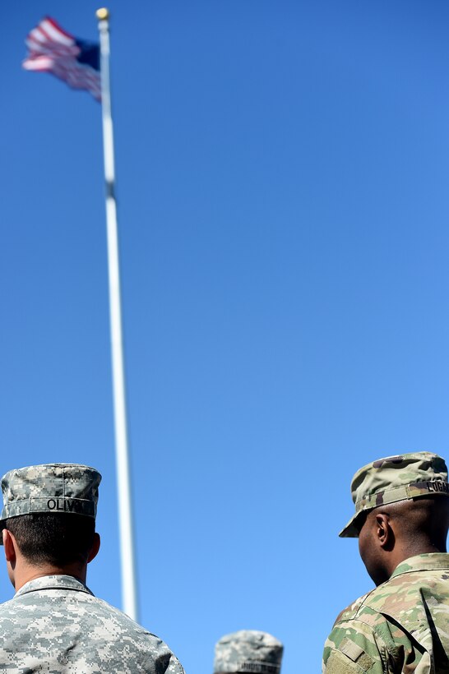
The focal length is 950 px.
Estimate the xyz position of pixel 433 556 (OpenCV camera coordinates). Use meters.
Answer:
(0.91, 0.95, 4.13)

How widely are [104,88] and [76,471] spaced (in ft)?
67.2

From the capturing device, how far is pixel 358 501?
4.44 metres

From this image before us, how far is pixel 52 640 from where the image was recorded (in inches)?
130

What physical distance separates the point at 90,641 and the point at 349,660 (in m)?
1.08

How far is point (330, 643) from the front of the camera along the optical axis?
390 cm

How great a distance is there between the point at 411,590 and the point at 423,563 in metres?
0.18

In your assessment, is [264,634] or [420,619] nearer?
[420,619]

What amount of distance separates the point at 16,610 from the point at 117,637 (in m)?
0.38

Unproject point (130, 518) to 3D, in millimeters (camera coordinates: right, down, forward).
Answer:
(-1804, 3475, 18234)

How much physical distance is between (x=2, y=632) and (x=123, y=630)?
0.45 meters

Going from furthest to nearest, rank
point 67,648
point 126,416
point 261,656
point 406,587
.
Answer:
point 126,416, point 261,656, point 406,587, point 67,648

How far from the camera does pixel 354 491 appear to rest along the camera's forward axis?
4.49 meters

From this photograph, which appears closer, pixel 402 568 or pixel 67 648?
pixel 67 648

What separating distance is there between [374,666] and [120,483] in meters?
15.2

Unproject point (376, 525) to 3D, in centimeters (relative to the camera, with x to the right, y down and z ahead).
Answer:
(69, 86, 432)

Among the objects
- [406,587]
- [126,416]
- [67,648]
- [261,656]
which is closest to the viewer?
[67,648]

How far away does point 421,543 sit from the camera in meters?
4.17

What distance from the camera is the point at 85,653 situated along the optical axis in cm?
334

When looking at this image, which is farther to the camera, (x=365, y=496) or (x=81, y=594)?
(x=365, y=496)

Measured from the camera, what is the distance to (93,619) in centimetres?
343

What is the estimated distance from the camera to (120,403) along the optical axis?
1920 cm

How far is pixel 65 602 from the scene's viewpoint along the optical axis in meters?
3.42
